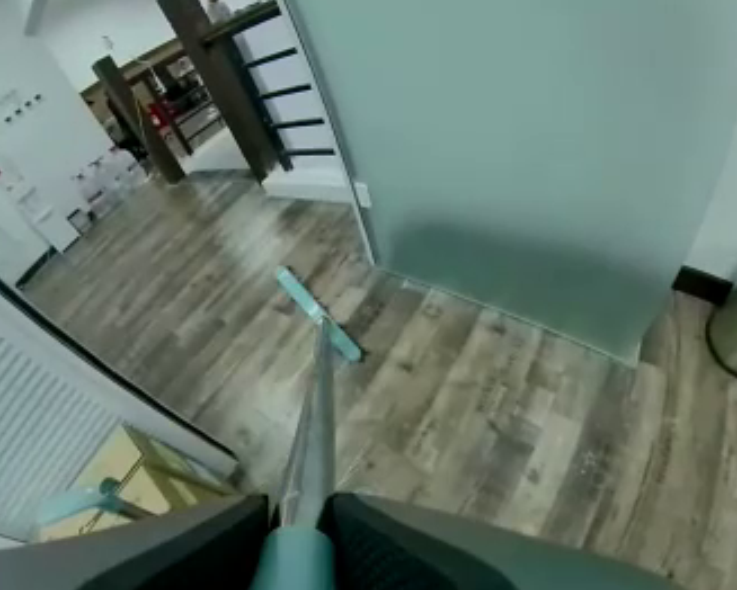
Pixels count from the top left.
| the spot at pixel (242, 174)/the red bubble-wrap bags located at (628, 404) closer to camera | No red bubble-wrap bags in view |
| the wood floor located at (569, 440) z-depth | 77.9 cm |
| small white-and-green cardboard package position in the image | No small white-and-green cardboard package visible |
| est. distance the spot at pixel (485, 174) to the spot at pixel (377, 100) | 31.8 cm |
